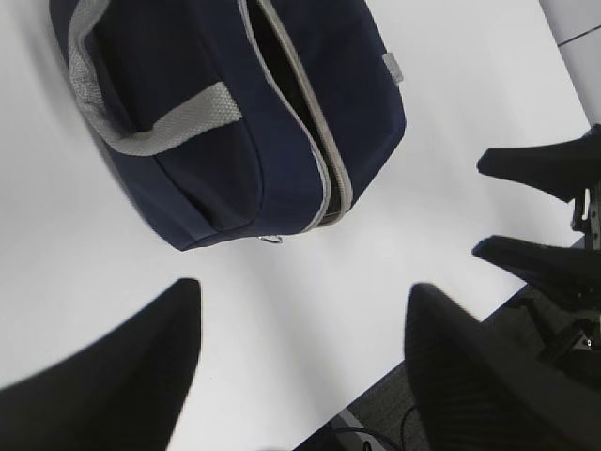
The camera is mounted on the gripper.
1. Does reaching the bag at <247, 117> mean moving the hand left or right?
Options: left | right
left
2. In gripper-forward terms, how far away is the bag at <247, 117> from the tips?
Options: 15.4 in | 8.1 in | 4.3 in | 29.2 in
4.3 in
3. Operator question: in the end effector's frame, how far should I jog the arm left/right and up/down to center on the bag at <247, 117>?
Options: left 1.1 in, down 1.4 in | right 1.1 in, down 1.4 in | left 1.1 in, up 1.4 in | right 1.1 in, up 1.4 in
left 1.1 in, up 1.4 in
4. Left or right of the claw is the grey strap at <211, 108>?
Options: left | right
left
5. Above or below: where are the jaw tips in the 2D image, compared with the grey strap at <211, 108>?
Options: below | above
below
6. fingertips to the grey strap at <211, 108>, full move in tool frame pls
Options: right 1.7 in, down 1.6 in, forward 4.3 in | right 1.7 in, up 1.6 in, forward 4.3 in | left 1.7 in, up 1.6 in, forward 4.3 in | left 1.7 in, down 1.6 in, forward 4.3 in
left 1.7 in, up 1.6 in, forward 4.3 in
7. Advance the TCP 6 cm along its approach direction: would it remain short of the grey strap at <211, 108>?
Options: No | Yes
Yes
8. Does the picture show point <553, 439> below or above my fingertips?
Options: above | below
below
